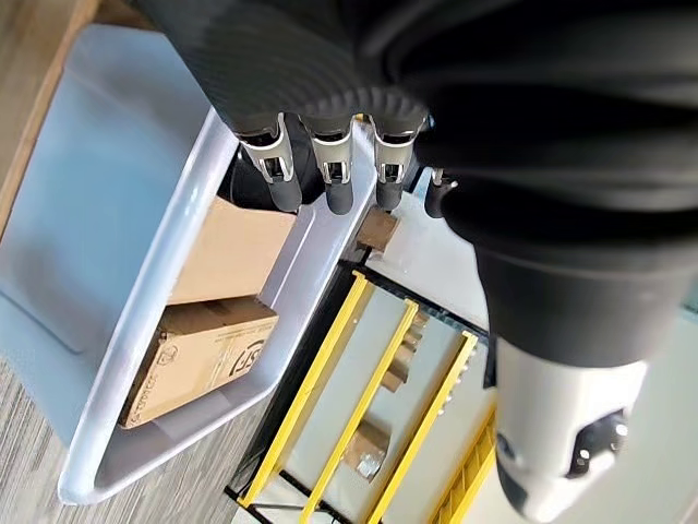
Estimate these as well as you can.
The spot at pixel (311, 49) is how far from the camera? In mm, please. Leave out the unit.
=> 76
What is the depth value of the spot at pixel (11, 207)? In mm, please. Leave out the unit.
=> 377
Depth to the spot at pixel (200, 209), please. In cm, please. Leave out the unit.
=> 27.3
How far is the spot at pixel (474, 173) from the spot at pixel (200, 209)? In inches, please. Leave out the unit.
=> 10.0
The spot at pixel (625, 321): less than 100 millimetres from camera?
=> yes
